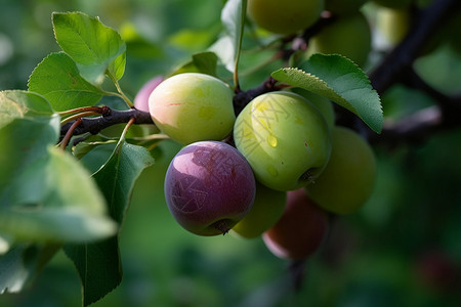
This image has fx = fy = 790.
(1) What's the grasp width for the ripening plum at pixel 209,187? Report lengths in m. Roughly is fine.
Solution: I'd estimate 0.04 m.
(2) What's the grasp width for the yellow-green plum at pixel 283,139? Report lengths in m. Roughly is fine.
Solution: I'd estimate 0.04 m.
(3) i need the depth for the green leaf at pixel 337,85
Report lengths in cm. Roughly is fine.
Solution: Depth: 35 cm.
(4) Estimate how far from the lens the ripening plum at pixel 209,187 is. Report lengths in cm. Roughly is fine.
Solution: The camera is 34 cm from the ripening plum at pixel 209,187.
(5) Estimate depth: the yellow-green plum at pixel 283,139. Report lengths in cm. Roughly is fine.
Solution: The camera is 35 cm from the yellow-green plum at pixel 283,139.
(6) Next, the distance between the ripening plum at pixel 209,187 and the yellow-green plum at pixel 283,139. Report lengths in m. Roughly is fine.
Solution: It's about 0.04 m.
